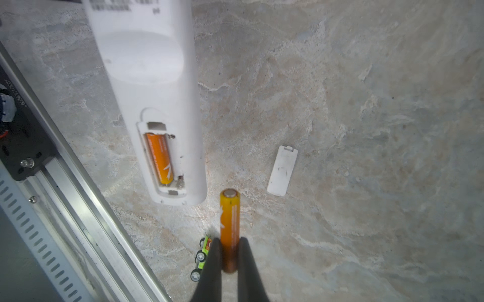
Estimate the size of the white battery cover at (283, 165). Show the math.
Actual size ~ 6.3 cm
Edge pixels: (275, 195), (289, 146)
Size in pixels = sqrt((289 - 275)**2 + (195 - 146)**2) = 51 px
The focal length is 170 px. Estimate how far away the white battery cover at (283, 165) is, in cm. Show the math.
Depth = focal length * actual size / size in pixels = 170 * 6.3 / 51 = 21.0 cm
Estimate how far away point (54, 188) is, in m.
0.249
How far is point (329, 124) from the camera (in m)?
0.220
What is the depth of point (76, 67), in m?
0.242
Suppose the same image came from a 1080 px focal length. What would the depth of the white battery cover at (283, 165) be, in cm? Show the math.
Depth = focal length * actual size / size in pixels = 1080 * 6.3 / 51 = 133.4 cm
